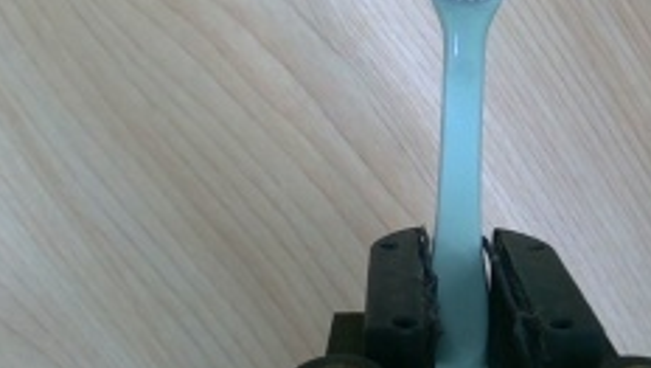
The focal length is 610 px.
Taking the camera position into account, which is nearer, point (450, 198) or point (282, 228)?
point (450, 198)

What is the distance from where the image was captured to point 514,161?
0.171 meters

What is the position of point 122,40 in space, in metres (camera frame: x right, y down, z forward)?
(-0.057, -0.041, 0.189)

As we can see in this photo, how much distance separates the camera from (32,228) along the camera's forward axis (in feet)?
0.616

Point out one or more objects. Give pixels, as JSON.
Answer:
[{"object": "pale blue toothbrush", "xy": [458, 116]}]

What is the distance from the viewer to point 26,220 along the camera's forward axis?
0.617 feet

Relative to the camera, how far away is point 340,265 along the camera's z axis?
0.576 feet

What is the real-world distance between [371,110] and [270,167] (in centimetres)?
3.3

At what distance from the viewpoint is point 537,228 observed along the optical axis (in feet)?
0.555

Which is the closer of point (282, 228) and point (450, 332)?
point (450, 332)

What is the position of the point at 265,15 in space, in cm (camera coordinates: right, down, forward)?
(-1.6, -4.8, 18.4)

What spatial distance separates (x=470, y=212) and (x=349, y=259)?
3.35 inches

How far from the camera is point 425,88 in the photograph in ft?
0.579

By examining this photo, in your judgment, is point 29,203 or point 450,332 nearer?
point 450,332

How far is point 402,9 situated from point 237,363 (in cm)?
11.3

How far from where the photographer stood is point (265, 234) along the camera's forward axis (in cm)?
17.9

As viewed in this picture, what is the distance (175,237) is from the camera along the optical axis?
7.18 inches

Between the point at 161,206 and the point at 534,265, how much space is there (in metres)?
0.124
